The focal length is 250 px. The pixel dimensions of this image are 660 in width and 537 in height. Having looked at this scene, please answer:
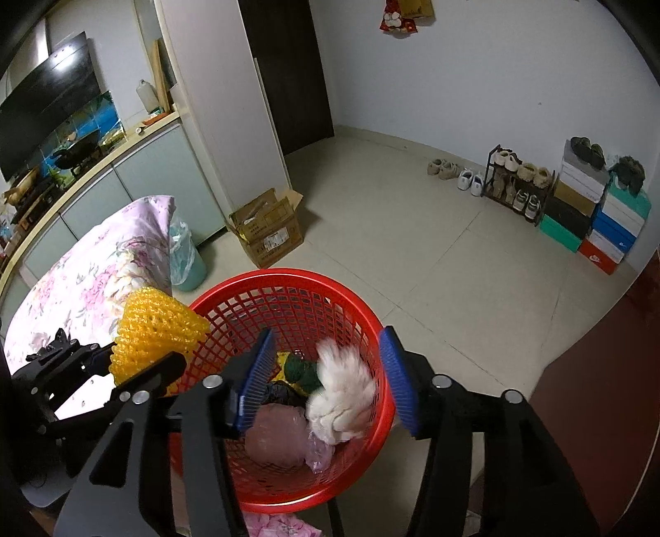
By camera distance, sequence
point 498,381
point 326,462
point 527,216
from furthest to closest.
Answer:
1. point 527,216
2. point 498,381
3. point 326,462

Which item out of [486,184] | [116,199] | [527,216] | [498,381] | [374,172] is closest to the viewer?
[498,381]

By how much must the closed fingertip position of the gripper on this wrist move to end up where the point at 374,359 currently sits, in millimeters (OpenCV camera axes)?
(36, 33, 60)

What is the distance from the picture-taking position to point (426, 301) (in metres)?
0.919

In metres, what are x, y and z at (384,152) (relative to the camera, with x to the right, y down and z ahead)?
(0.439, -0.917, 1.782)

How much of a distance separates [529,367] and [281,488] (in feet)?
3.046

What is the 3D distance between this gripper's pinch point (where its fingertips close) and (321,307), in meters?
0.105

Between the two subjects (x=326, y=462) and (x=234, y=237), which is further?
(x=234, y=237)

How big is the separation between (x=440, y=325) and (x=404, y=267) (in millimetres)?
303

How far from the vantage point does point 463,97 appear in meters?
1.137

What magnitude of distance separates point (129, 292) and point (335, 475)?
0.944 feet

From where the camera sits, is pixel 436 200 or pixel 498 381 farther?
pixel 436 200

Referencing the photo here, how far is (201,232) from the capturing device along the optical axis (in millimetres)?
1294

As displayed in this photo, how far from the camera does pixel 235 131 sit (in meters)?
0.869

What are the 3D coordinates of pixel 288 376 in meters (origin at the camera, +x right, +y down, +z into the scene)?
(-0.048, 0.131, 0.295)

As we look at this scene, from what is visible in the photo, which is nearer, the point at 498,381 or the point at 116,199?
the point at 498,381

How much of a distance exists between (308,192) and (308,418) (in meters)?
1.482

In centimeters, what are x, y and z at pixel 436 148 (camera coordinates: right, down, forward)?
(78.8, -89.3, 156.7)

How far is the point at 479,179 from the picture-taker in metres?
1.277

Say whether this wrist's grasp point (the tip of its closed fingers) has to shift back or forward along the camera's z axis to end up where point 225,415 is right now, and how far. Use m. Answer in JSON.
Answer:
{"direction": "back", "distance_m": 0.065}

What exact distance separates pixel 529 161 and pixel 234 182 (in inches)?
64.46

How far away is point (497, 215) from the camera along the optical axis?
1.161m

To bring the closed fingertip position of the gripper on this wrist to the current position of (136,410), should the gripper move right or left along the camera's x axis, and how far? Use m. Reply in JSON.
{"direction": "left", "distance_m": 0.060}

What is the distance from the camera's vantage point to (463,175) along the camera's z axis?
1325 millimetres

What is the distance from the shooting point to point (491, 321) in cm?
80.5

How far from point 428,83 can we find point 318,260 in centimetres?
139.1

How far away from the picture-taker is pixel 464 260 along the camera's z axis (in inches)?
39.85
